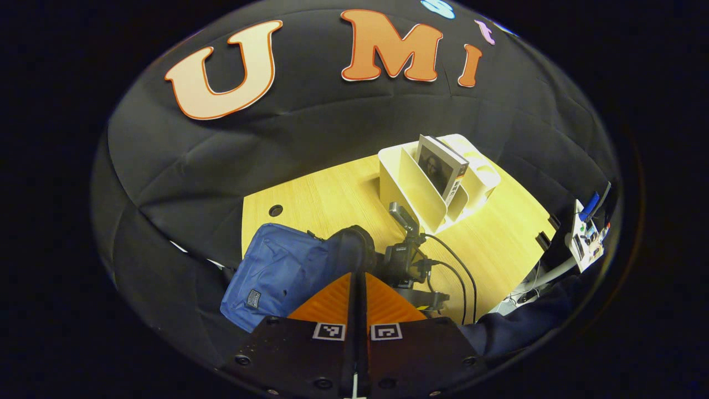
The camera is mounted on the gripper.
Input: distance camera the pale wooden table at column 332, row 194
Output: 591 millimetres.
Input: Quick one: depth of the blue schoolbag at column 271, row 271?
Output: 324 millimetres.
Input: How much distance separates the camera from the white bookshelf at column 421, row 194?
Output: 466 millimetres.
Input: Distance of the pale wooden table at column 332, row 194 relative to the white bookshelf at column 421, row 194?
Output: 288 millimetres.
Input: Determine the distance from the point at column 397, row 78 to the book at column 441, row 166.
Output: 333 millimetres.
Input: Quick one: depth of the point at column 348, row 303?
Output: 90 millimetres.
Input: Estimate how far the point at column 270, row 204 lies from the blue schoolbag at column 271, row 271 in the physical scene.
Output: 321 millimetres.
